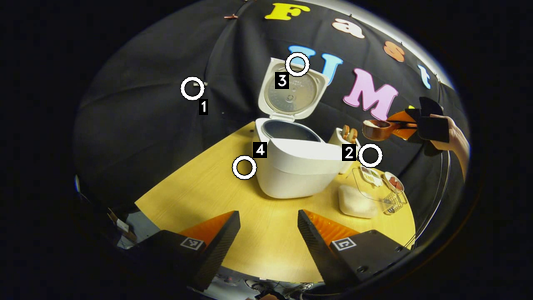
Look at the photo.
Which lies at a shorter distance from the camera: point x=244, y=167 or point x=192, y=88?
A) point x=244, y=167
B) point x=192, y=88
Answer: A
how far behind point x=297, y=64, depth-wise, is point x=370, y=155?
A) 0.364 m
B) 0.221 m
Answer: A
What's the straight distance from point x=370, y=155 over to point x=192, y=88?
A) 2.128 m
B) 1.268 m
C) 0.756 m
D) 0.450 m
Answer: B
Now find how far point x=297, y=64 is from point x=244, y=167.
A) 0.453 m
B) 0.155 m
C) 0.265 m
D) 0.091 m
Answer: A
